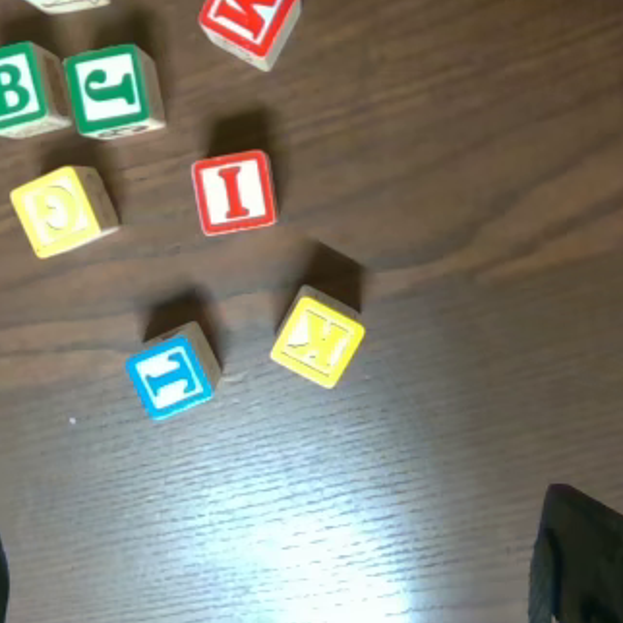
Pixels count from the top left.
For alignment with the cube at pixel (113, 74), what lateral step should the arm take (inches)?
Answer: Left 2.2 inches.
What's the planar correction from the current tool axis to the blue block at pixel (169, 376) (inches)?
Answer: Left 1.4 inches / down 2.4 inches.
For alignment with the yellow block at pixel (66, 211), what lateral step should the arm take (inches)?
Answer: Left 3.0 inches.
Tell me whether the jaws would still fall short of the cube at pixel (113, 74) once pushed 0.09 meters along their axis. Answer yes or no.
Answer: Yes.
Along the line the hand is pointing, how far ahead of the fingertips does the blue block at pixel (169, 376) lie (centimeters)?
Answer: 16.5 centimeters.
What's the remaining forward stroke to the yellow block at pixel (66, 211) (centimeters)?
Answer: 18.3 centimeters.
